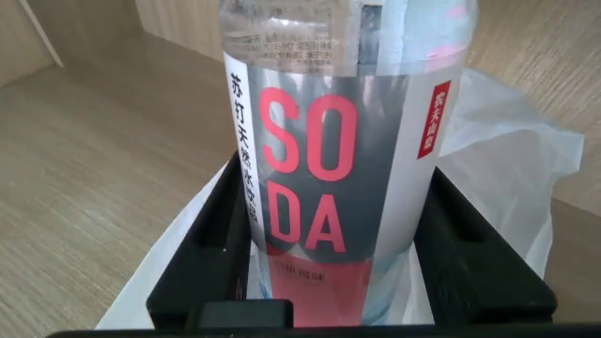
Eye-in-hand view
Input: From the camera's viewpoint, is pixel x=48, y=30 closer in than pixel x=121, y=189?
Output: no
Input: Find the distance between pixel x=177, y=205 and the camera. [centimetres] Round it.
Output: approx. 30cm
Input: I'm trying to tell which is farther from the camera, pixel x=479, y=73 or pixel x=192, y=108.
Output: pixel x=192, y=108
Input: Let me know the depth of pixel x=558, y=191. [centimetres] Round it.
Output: approx. 32cm
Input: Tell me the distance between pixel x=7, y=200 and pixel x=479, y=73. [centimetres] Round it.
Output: approx. 46cm
